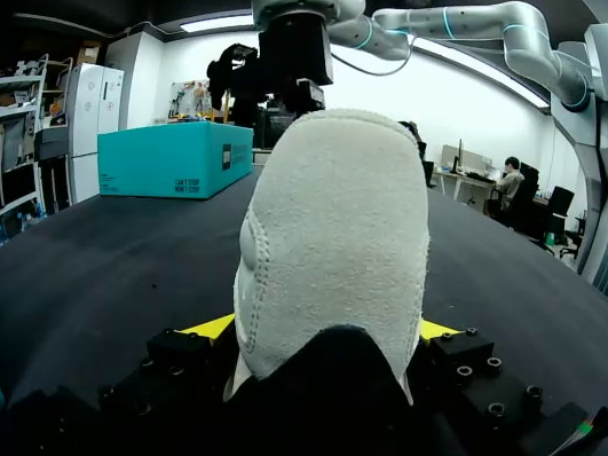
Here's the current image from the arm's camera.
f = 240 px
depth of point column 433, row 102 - 2.74 m
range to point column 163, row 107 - 2.83 m
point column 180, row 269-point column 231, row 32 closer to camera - point column 180, row 269
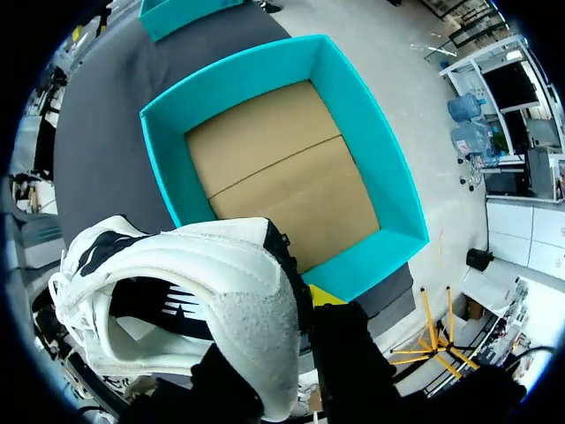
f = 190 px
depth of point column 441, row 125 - 1.22 m
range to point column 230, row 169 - 0.31 m
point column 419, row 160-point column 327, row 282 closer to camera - point column 327, row 282
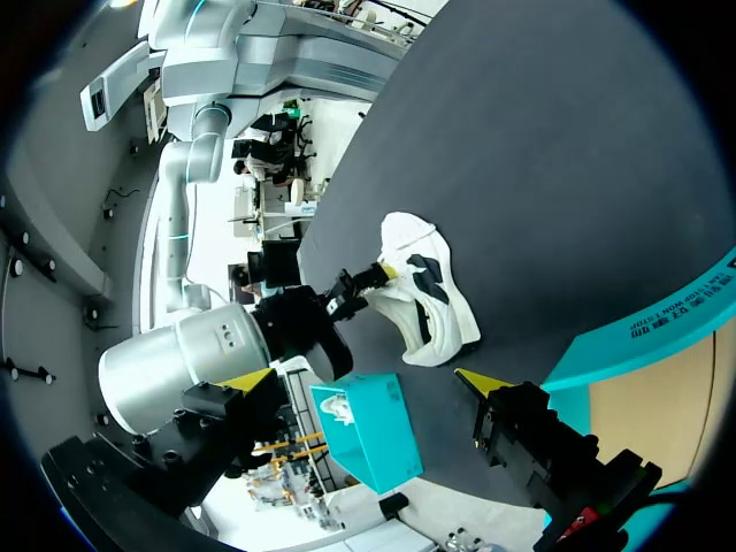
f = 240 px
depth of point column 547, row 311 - 0.25 m
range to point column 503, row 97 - 0.24 m
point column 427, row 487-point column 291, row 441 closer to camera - point column 427, row 487
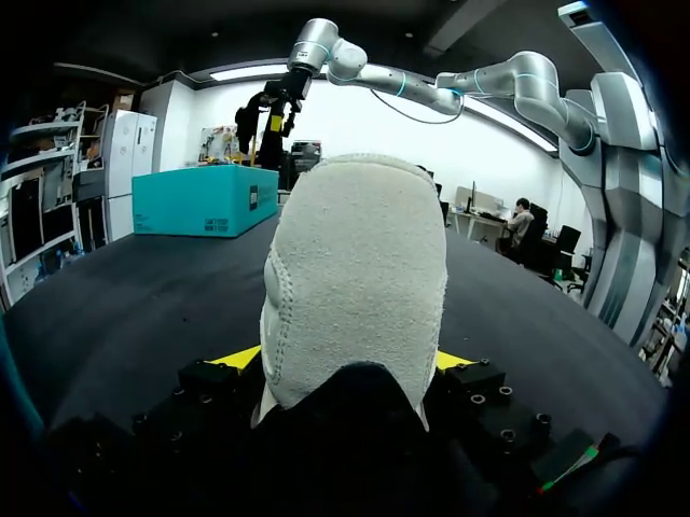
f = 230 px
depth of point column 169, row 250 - 0.30 m
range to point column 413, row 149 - 2.88 m
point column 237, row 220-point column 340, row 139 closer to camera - point column 237, row 220
